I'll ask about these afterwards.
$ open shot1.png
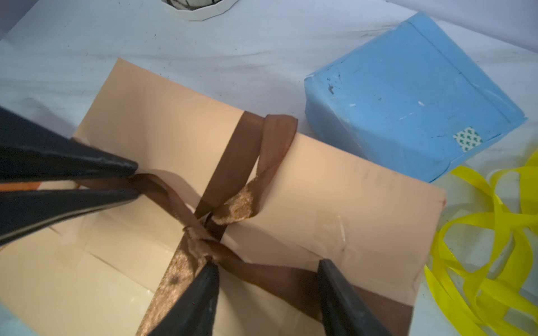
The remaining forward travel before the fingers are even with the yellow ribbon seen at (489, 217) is 9.2 centimeters.
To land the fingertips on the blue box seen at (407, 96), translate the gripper 12.7 centimeters to the right, 6.3 centimeters up and 11.7 centimeters forward.
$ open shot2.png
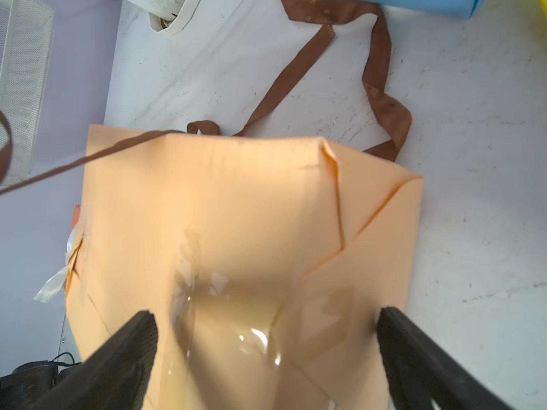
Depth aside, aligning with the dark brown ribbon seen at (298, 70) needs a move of 3.2 centimeters to the right and 6.5 centimeters up.
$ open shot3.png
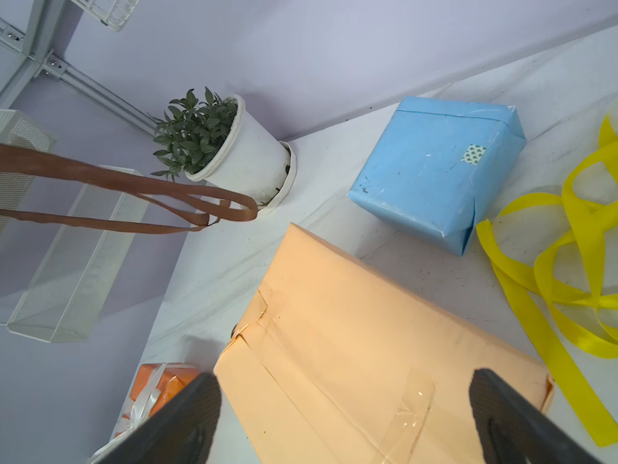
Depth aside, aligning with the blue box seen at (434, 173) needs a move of 9.2 centimeters to the right and 1.8 centimeters up.
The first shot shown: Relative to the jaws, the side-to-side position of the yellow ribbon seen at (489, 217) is 23.3 centimeters to the right.
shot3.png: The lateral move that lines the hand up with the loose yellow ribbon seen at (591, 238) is 20.9 centimeters to the right.
